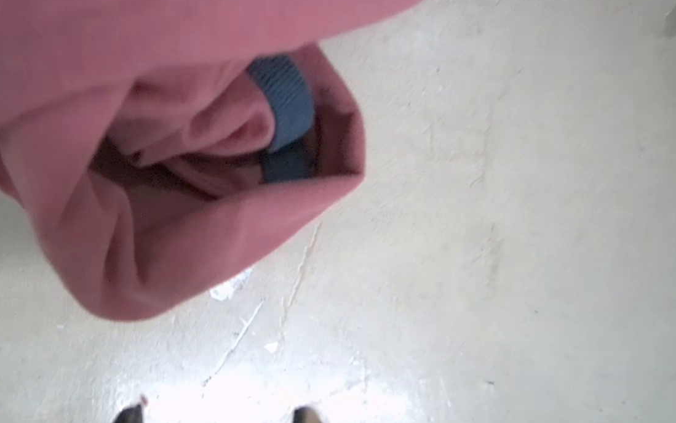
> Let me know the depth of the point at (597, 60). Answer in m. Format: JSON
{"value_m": 0.234}
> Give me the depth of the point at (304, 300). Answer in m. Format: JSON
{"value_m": 0.185}
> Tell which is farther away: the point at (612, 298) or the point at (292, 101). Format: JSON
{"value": "point at (612, 298)"}
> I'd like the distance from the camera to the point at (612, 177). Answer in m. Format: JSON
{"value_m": 0.243}
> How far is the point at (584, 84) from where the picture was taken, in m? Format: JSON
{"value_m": 0.233}
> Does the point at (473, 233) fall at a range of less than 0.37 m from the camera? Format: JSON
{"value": true}
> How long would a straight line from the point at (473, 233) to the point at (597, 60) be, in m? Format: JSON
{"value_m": 0.097}
